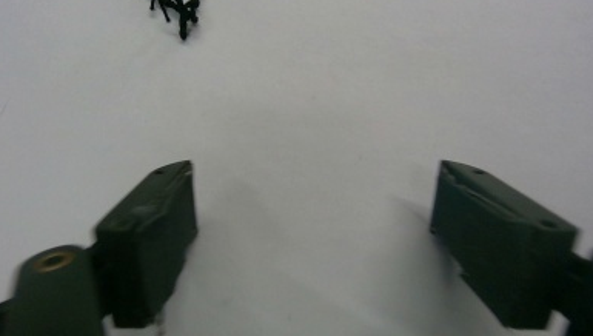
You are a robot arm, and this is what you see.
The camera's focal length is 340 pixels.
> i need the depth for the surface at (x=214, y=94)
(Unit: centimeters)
~14.0 cm
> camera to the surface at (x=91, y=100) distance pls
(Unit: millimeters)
~136 mm
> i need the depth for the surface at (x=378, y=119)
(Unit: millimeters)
~136 mm
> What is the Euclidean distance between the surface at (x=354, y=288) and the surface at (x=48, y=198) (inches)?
~4.1 in
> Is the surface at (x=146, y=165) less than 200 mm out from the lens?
Yes
